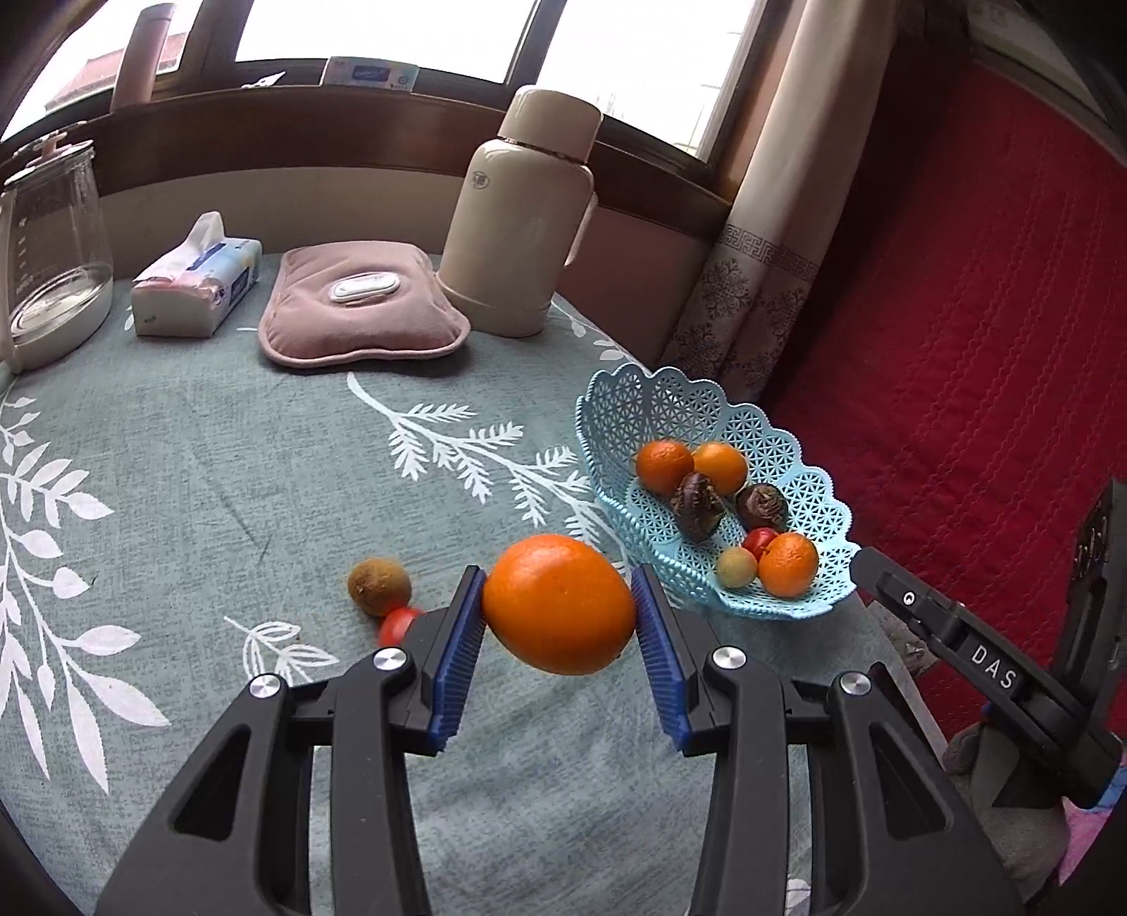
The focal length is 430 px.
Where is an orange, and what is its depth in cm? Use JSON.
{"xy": [557, 605], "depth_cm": 9.9}
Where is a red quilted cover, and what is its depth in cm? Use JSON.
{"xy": [894, 367], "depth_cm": 77.4}
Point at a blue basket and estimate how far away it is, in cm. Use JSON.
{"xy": [627, 405], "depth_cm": 31.5}
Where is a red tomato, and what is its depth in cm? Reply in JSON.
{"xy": [757, 539], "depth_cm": 26.5}
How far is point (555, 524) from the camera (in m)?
0.249
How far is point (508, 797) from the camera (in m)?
0.133
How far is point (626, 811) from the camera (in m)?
0.135
